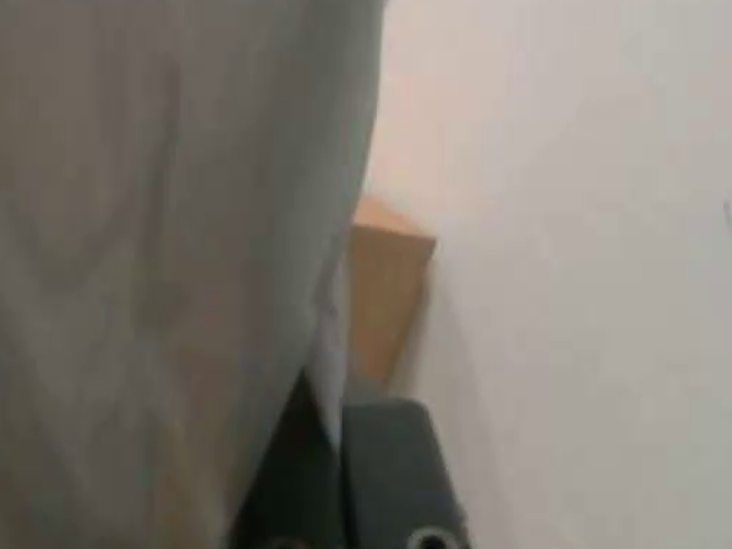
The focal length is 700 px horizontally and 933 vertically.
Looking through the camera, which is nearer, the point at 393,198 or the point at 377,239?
the point at 377,239

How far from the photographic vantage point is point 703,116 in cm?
53.8

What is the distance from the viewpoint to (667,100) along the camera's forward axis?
544 mm

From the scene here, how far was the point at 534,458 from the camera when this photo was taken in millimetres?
578

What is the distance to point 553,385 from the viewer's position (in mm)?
573

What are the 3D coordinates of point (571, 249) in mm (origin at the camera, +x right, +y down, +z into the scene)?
(156, -14, 566)

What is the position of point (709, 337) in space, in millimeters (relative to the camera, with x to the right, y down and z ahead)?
(246, 35, 539)

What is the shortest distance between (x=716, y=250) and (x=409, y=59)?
0.835 ft

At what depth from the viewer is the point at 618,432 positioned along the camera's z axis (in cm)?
55.9

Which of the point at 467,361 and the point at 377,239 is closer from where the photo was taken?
the point at 377,239

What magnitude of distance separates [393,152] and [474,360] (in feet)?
0.482

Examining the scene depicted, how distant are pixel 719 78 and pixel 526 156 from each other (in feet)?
0.442

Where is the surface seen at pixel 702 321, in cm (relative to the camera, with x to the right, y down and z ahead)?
(24.1, 2.6, 54.0)

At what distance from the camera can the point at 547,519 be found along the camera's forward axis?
577mm

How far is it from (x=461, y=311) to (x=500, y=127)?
11.4cm

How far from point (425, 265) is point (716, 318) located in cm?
21.4

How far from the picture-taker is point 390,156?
60.6 cm

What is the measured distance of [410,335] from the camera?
60.7cm

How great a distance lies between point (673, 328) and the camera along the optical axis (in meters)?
0.546

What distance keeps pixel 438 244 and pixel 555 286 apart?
0.095 m
